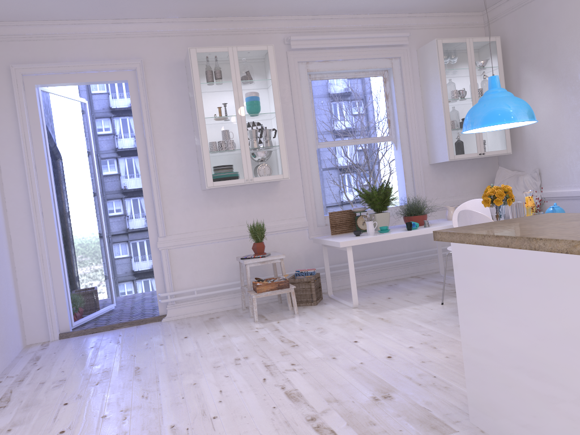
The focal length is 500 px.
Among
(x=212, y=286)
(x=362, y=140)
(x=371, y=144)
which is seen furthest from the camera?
(x=371, y=144)

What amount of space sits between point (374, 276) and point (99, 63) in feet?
11.7

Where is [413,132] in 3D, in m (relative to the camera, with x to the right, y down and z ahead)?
(1.41, -0.96, 5.72)

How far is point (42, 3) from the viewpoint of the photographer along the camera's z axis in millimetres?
4215

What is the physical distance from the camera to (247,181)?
4.80m

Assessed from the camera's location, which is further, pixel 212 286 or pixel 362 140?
pixel 362 140

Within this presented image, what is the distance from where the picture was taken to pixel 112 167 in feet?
26.2

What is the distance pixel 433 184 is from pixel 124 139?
4924mm

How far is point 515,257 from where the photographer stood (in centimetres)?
179

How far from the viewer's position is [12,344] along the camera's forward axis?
4.21 meters

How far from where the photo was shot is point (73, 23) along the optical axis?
4664mm

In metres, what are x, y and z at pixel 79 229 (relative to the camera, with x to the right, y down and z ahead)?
(-2.22, 0.12, 5.30)

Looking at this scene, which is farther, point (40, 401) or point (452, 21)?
point (452, 21)

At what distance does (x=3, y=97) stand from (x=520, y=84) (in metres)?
5.26

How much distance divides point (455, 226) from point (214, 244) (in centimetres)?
234

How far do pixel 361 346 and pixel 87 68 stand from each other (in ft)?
11.7

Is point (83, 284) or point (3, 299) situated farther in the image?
point (83, 284)

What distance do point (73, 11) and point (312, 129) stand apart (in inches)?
99.5

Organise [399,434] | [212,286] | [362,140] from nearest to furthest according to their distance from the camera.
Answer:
[399,434] → [212,286] → [362,140]

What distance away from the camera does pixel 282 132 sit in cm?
489

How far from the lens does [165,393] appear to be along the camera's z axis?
118 inches

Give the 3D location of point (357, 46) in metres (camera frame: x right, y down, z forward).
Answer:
(0.73, -1.86, 5.44)

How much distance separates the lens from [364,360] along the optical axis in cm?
314
